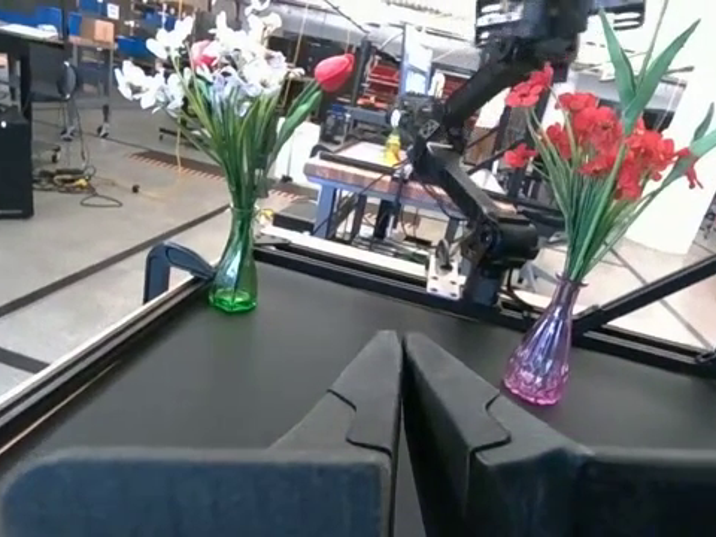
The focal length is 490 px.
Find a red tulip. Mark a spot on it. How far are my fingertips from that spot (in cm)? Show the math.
Where the fingertips would meet: at (404, 357), depth ≈ 11.0 cm
Red tulip: at (334, 69), depth ≈ 53.5 cm
Ahead = object depth - fingertip depth = 53.5 - 11.0 = 42.5 cm
Right of the fingertips ≈ -3.8 cm
Down from the fingertips ≈ -24.4 cm
Straight-line distance = √(ahead² + right² + down²) = √(42.5² + (-3.8)² + (-24.4)²) = 49.2 cm
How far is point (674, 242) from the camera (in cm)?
502.3
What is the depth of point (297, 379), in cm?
49.5
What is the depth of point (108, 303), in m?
2.228
